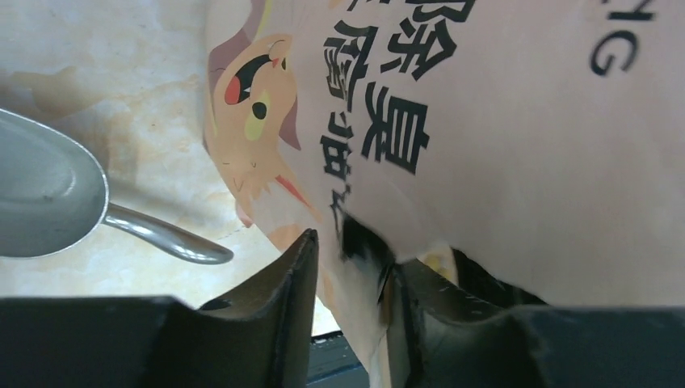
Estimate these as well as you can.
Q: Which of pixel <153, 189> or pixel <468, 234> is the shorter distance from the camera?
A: pixel <468, 234>
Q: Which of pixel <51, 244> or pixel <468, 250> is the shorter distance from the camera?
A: pixel <468, 250>
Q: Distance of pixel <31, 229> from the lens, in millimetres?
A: 215 millimeters.
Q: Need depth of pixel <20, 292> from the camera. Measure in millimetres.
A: Its depth is about 239 millimeters.
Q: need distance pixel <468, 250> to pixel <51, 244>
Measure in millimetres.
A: Straight line: 241 millimeters.
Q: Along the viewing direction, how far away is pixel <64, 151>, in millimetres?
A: Maybe 220 millimeters.
